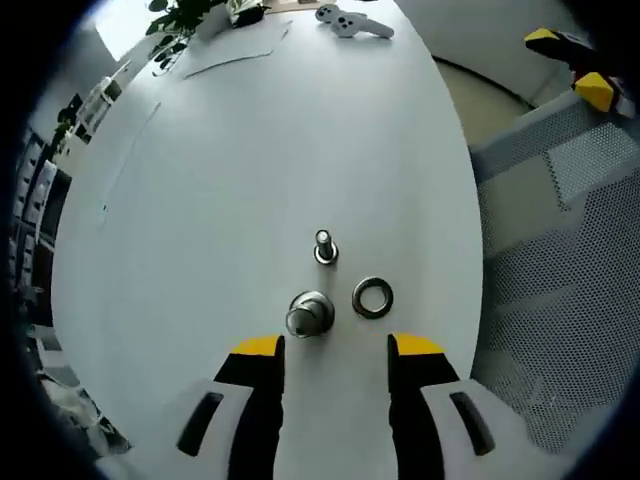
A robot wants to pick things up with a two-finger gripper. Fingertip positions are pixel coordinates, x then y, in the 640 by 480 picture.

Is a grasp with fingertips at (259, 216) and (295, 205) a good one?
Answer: No

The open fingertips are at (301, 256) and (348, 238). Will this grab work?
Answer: Yes

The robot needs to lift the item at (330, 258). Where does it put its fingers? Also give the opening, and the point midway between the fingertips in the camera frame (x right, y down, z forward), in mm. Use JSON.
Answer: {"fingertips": [[305, 254], [345, 243]], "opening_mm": 31, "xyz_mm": [-6, 4, 157]}

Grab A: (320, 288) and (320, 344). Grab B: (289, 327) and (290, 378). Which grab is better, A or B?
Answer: A

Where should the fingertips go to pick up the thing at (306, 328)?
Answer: [[280, 317], [338, 315]]

